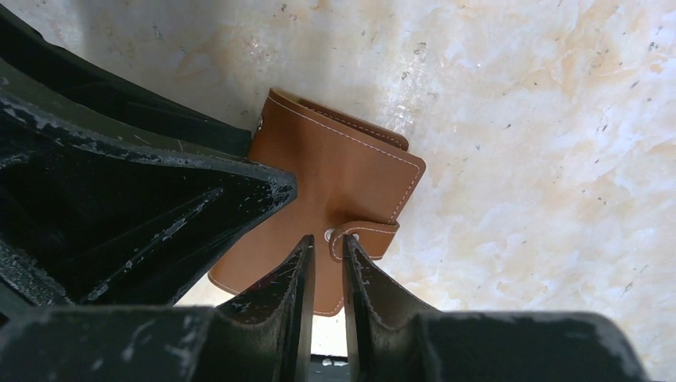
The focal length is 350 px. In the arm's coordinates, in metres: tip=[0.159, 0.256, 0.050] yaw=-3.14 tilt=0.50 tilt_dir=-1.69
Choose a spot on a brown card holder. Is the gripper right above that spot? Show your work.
Brown card holder: pixel (351, 163)
Spot straight below the gripper: (327, 223)
Error right in the image ≈ 0.010 m
Error up in the image ≈ 0.030 m
Image right, in the arm's axes = (cos(yaw), sin(yaw)) = (cos(-3.14), sin(-3.14)) = (-1.000, -0.002)
Image up, in the arm's axes = (-sin(yaw), cos(yaw)) = (0.002, -1.000)
Move = error right × image right + error up × image up = 0.010 × (-1.000, -0.002) + 0.030 × (0.002, -1.000) = (-0.010, -0.030) m
New position = tip + move = (0.159, 0.256) + (-0.010, -0.030) = (0.149, 0.226) m
Distance to move = √((-0.010)² + (-0.030)²) = 0.032 m
Lined up (within 0.02 m)? 0.032 ≥ 0.02, so no
